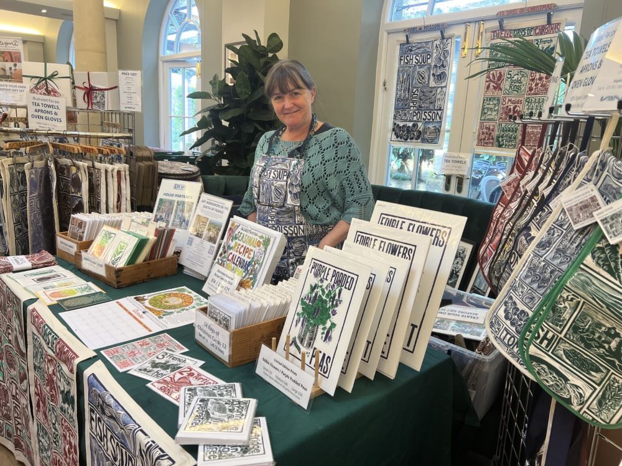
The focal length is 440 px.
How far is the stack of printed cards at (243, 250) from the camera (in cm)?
147.1
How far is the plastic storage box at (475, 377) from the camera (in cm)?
141.3
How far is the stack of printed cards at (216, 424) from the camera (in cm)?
85.1
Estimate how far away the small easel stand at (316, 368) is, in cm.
98.8
